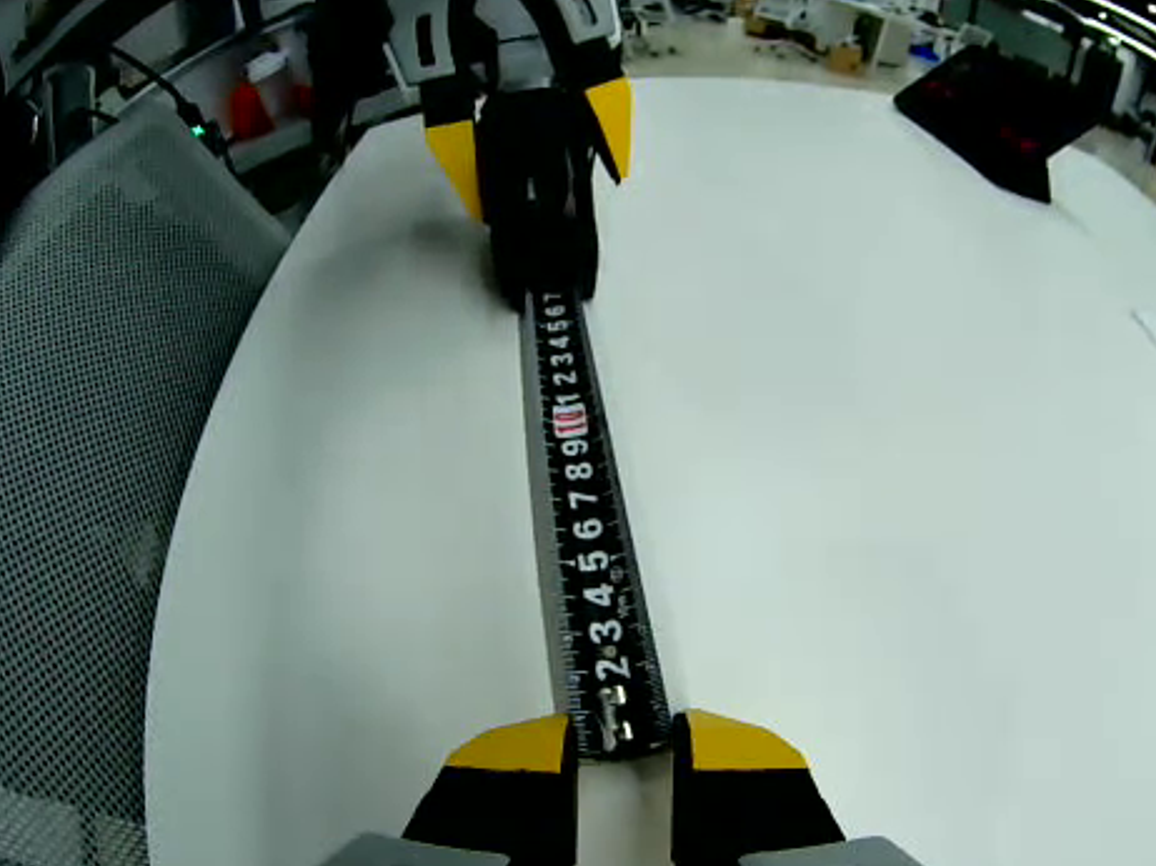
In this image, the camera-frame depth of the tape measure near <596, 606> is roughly 13.5 cm.
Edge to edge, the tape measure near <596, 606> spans 2.7 cm.
